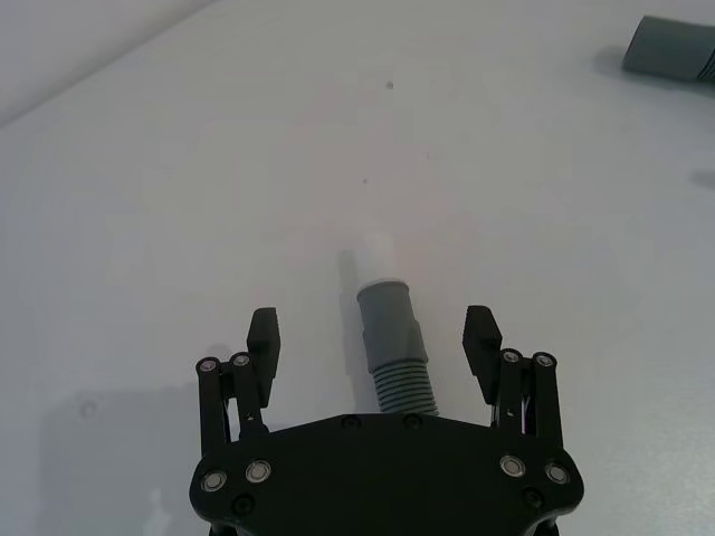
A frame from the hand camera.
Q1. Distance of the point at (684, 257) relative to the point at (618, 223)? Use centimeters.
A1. 4.0

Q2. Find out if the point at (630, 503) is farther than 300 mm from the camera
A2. No.

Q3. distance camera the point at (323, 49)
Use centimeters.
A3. 36.8

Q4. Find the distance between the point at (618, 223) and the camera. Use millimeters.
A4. 272

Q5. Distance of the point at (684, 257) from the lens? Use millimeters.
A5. 257

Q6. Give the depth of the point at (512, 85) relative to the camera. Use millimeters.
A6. 343

